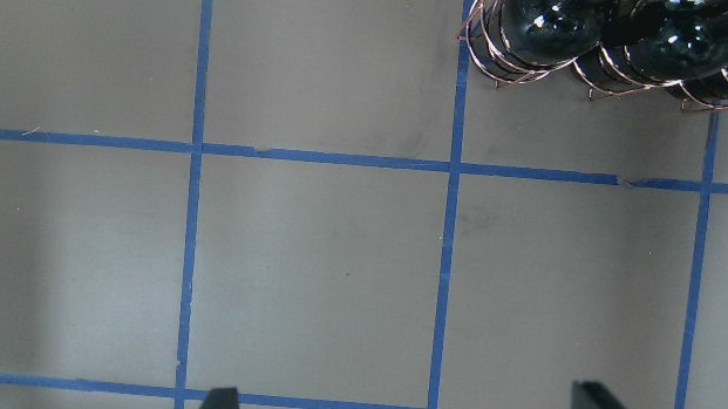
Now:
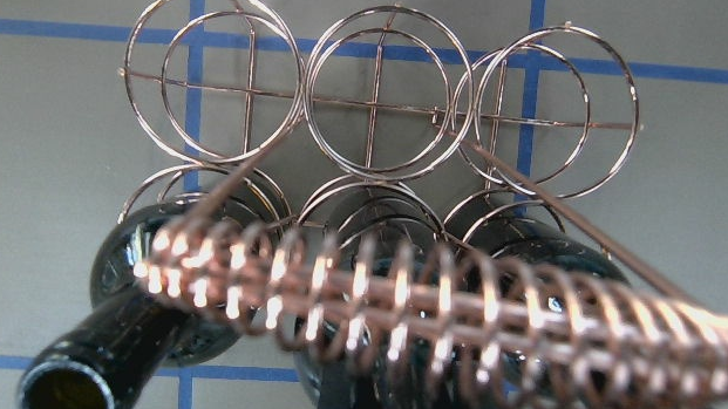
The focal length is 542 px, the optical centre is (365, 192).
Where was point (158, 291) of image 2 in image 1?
moved
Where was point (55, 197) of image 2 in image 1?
[364, 28]
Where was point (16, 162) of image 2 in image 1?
[338, 1]
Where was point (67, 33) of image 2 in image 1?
out of view
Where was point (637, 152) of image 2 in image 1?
out of view
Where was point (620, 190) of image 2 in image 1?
out of view
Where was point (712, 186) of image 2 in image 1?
out of view
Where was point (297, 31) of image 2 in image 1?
out of view
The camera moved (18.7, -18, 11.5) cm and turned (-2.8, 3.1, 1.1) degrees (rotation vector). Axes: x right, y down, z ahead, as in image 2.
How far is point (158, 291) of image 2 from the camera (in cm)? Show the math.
Match in image 1: it moved, so can't triangulate
Estimated depth: about 7.9 cm
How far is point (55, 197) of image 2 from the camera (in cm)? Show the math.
Match in image 1: (364, 28)
Lens distortion: small
Without the rotation = (364, 28) rotated by (2.8, -3.1, -1.1) degrees = (331, -1)
Parallax in x = 331 - 55 = 276 px
Pixels from centre = 331 - 365 = -34 px
Depth = (focal length * move right - pixels from centre * move ahead) / parallax = (542 * 18.7 - (-34) * 11.5) / 276 = (10135.4 - (-391)) / 276 = 10526.4 / 276 = 38.1 cm
